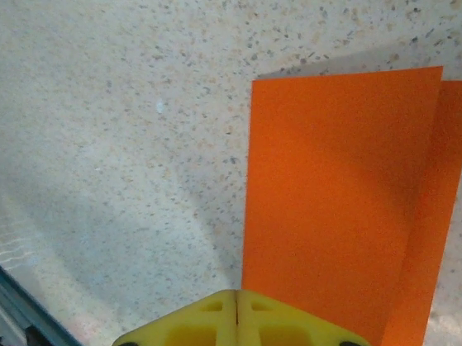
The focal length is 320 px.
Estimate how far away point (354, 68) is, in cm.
14.2
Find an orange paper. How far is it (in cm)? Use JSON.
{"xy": [339, 142], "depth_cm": 14.3}
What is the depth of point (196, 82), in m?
0.200
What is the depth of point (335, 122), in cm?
14.2
